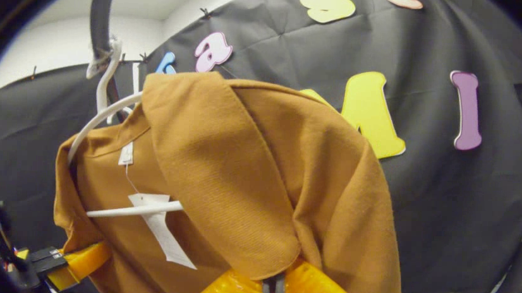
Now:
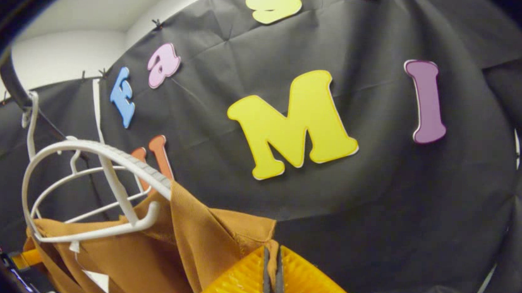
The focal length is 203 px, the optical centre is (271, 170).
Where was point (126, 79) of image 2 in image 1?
[170, 64]
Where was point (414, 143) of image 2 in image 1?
[454, 149]
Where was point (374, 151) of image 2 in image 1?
[418, 154]
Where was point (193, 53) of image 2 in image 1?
[245, 44]
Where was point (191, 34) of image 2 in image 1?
[242, 25]
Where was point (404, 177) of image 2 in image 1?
[442, 181]
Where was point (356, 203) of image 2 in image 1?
[397, 202]
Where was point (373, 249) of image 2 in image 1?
[404, 249]
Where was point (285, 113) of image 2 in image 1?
[339, 110]
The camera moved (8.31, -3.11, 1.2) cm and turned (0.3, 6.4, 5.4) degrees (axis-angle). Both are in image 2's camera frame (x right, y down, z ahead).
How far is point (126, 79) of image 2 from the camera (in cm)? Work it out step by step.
Match in image 1: (170, 64)
Lens distortion: too large to triangulate
Depth: about 77.3 cm
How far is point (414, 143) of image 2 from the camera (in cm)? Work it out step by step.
Match in image 1: (454, 149)
Lens distortion: too large to triangulate
Depth: about 48.9 cm
